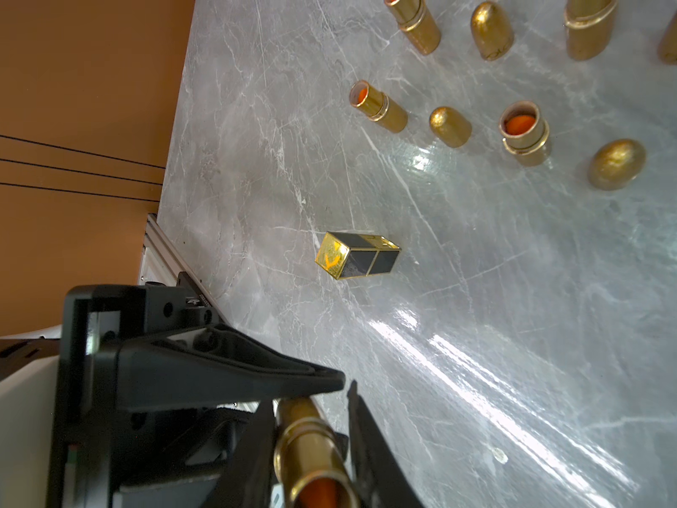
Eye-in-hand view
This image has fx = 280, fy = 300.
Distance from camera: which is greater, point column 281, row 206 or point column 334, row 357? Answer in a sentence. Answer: I think point column 281, row 206.
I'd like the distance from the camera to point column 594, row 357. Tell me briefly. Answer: About 17.4 centimetres.
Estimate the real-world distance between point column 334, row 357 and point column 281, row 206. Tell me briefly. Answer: About 16.7 centimetres, straight-line.
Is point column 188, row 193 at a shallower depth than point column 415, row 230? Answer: No.
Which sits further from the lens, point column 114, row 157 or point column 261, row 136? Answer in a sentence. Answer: My answer is point column 114, row 157.
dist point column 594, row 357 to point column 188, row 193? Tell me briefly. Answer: Looks like 53.2 centimetres.
